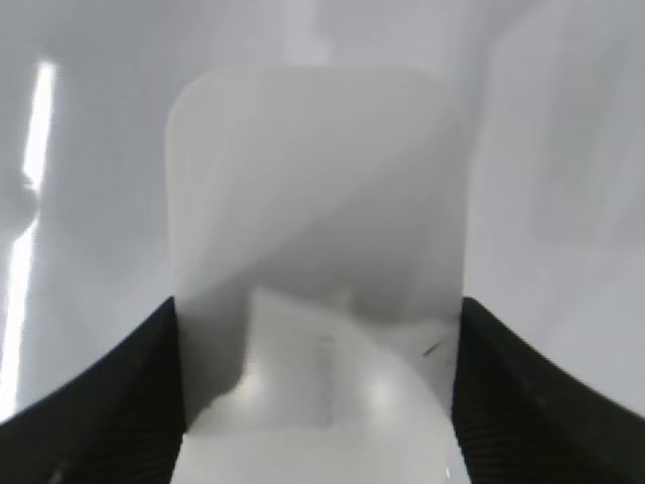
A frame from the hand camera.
**Question:** Could you tell me how far apart the surface at (552, 83) and the surface at (507, 421) really are in cm? Format: JSON
**Answer:** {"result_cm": 18.1}

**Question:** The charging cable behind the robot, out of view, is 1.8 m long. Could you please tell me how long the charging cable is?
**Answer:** 1.8 m

**Question:** Which one is closer up, the surface at (539, 170) or the spot near (314, 253)? Format: JSON
**Answer:** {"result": "spot near (314, 253)"}

**Question:** How far do you reckon the spot near (314, 253) is from the surface at (50, 245) in cm? Format: JSON
**Answer:** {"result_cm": 19.1}

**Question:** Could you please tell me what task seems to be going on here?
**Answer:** A gripper seems to be holding or reaching for something, though the blur makes the exact task unclear.

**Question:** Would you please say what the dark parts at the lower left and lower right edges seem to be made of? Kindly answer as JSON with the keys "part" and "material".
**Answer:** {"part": "dark parts at the lower edges", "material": "possibly plastic or rubber, but too blurry to be sure"}

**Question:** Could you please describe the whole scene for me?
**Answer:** The photo is blurry and almost entirely in shades of grey and white. A pale shape with rounded upper corners fills the middle, with a brighter area in its lower part, and dark parts show at both lower corners. A bright, narrow streak runs down the left side of the light grey background.

